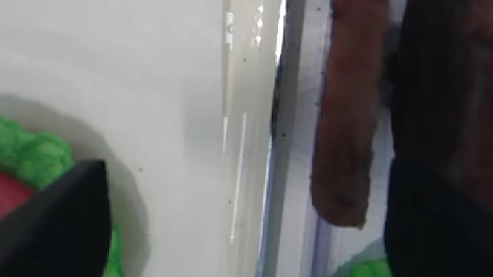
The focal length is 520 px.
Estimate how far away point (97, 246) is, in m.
0.112
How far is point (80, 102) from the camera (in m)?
0.228
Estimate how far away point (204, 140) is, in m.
0.228
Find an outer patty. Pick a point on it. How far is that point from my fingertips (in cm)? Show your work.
Where the fingertips would meet: pixel (247, 193), depth ~ 12.2 cm
Outer patty: pixel (347, 123), depth ~ 12.8 cm
Forward = object depth - fingertip depth = 12.8 - 12.2 = 0.6 cm
Right of the fingertips ~ 2.4 cm
Down from the fingertips ~ -1.6 cm
Straight-line distance = sqrt(forward**2 + right**2 + down**2) = sqrt(0.6**2 + 2.4**2 + (-1.6)**2) = 2.9 cm
